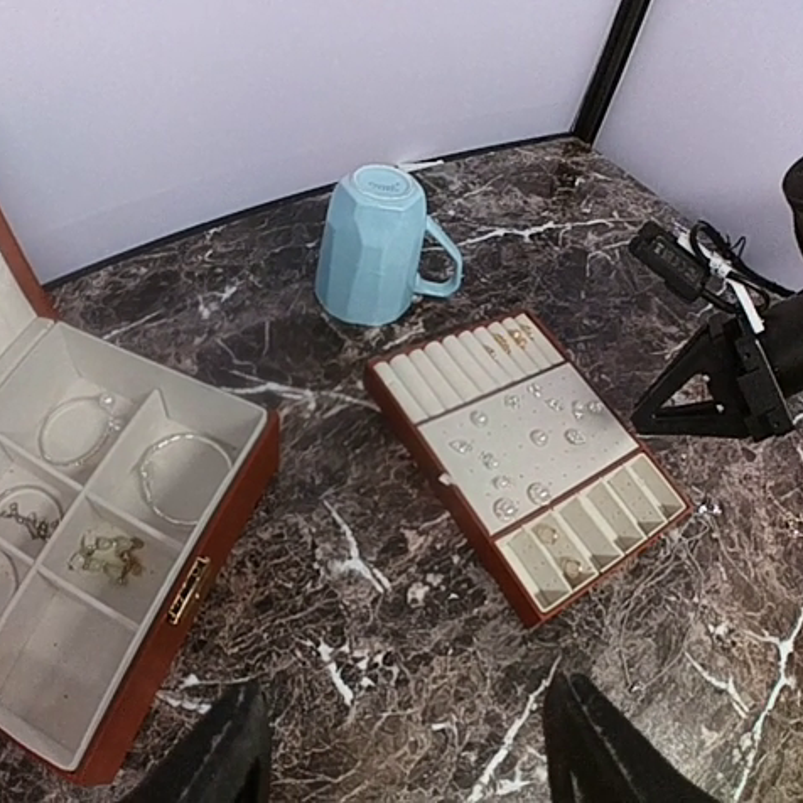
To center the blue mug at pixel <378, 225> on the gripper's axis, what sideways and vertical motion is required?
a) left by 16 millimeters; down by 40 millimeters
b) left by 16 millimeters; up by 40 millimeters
b
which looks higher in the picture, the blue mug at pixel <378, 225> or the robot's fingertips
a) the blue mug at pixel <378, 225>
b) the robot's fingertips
a
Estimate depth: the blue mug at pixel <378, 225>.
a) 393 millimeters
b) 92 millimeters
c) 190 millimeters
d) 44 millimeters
a
